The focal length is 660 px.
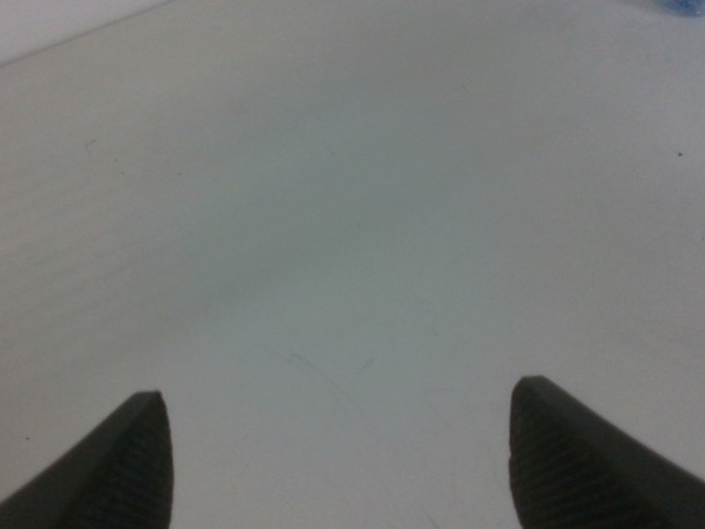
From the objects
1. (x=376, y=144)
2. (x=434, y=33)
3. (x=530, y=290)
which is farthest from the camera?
(x=434, y=33)

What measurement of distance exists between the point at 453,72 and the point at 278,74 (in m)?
0.136

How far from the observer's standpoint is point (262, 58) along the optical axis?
1.754ft

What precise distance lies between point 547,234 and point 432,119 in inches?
4.88

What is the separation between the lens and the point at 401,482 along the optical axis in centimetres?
34.3

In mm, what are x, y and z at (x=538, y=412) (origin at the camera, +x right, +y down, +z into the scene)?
(29, 23, 105)

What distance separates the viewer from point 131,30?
1.799ft

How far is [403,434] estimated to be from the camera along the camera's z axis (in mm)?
357

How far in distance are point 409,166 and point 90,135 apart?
0.790 feet

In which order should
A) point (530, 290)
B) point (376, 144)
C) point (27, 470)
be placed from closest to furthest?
point (27, 470) → point (530, 290) → point (376, 144)

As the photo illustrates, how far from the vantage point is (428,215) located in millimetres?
438

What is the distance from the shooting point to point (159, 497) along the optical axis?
109 mm

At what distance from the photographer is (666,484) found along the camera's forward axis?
0.271 feet

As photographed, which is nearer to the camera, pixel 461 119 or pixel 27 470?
pixel 27 470

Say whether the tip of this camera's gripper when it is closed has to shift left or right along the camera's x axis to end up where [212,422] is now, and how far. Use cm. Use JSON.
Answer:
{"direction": "left", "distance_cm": 7.6}

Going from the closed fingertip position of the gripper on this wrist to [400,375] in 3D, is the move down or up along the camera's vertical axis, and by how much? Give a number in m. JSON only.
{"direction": "down", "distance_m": 0.031}

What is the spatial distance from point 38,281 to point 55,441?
0.369 ft

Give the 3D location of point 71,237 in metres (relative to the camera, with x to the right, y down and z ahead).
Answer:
(-0.189, -0.018, 0.442)

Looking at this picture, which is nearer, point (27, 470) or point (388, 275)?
point (27, 470)

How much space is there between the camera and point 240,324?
399 millimetres

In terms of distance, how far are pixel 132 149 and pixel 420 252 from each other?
22.8 centimetres

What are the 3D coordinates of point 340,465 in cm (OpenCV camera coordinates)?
(-0.7, 10.5, 34.9)

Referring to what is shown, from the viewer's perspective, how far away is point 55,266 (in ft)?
1.408

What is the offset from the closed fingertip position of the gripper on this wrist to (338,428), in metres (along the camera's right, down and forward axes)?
(-0.006, 0.058, 0.240)

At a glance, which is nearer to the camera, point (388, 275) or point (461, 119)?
point (388, 275)

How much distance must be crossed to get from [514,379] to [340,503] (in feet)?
0.381

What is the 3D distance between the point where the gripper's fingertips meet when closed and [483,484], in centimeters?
24.5
